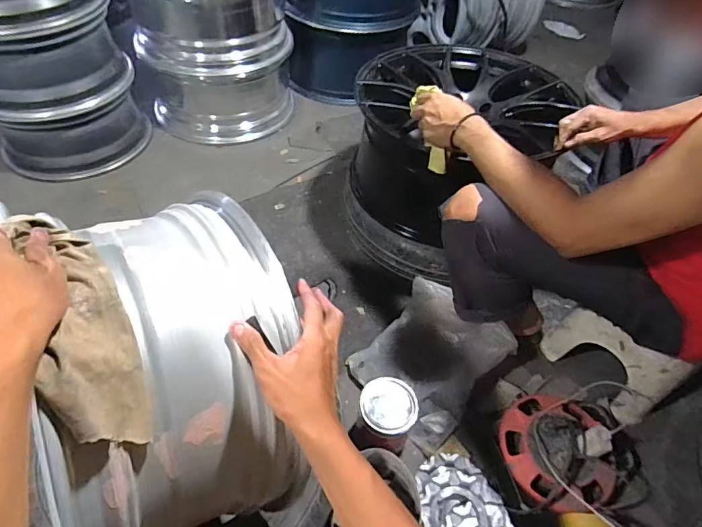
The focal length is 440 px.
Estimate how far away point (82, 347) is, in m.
0.356
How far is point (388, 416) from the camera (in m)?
0.786
